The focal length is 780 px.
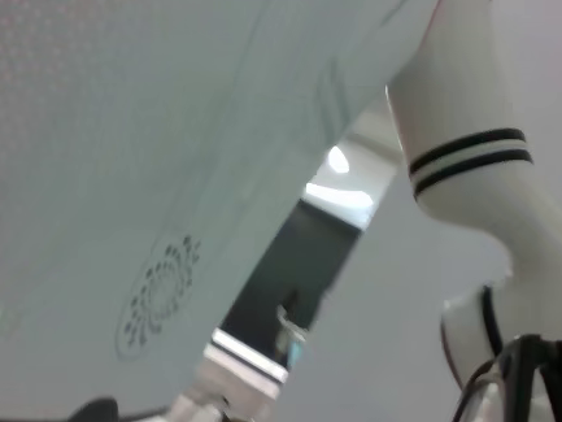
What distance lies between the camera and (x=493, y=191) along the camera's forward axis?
0.417 meters

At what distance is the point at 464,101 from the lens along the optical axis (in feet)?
1.393

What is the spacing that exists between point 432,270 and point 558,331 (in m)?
0.350

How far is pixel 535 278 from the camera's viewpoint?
418 millimetres

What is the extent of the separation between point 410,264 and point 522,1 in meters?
0.289

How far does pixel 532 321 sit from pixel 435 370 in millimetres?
345

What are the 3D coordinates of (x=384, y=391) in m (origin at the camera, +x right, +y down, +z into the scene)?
(0.099, 0.172, 0.751)

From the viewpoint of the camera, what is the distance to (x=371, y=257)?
30.48 inches

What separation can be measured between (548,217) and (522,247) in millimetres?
20

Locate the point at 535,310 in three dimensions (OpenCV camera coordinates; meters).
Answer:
(0.132, 0.052, 0.417)

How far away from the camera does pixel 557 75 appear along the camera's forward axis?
0.788m

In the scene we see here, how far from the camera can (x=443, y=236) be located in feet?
2.515

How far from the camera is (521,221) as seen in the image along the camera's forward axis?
41.6cm

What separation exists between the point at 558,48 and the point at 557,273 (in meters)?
0.446

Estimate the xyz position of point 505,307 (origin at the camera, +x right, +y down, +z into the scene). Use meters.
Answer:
(0.119, 0.051, 0.425)

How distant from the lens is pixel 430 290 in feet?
2.493

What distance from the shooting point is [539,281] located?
417 mm
